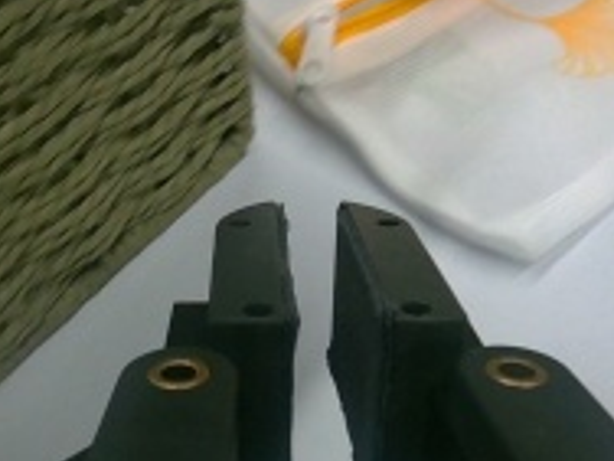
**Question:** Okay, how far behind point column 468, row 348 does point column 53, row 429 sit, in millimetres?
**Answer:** 66 mm.

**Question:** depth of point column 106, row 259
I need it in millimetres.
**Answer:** 163 mm.

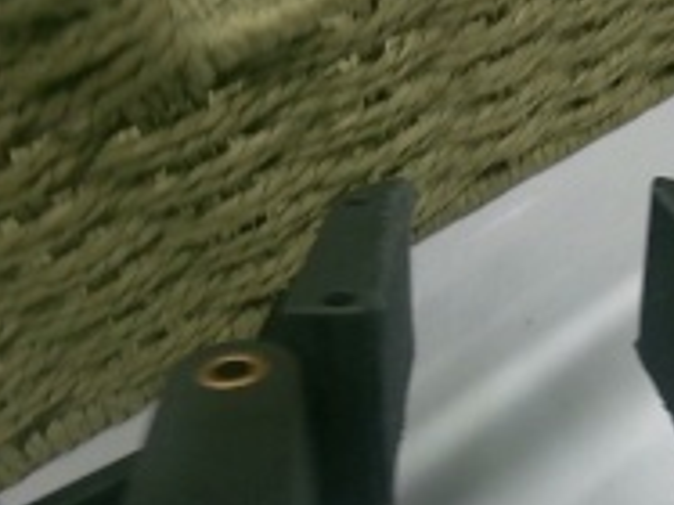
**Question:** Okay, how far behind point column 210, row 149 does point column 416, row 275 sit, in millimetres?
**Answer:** 38 mm.

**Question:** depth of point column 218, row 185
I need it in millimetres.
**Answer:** 134 mm.

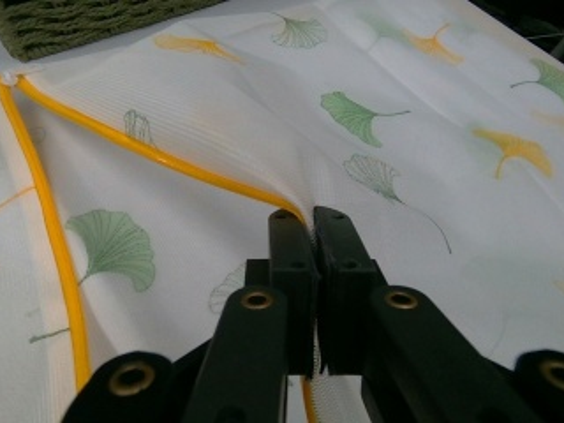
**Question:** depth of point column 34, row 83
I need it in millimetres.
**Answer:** 206 mm.

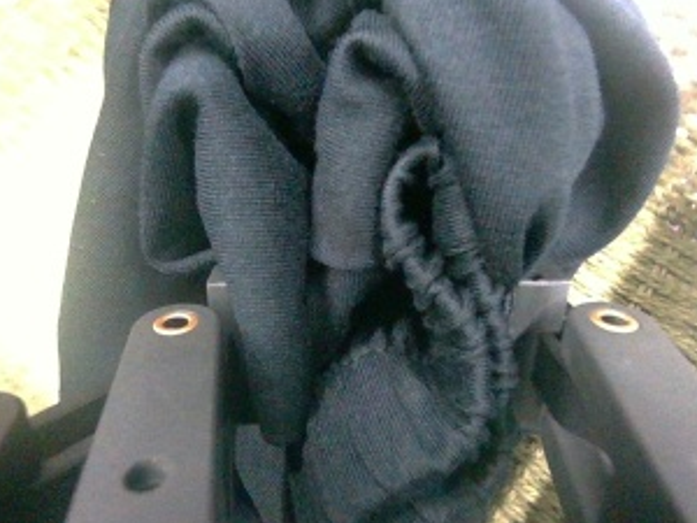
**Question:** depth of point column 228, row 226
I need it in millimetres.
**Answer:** 79 mm.

